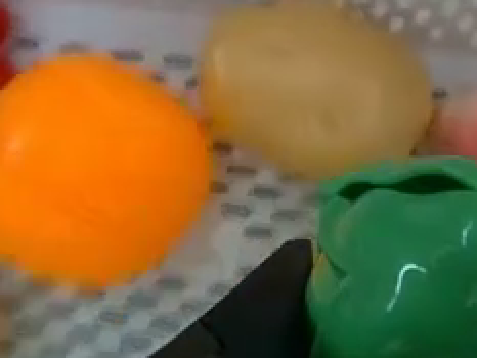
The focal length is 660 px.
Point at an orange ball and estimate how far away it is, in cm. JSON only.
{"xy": [84, 174], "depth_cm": 13.2}
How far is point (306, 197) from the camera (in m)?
0.18
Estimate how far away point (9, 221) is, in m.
0.13
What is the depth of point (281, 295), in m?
0.08
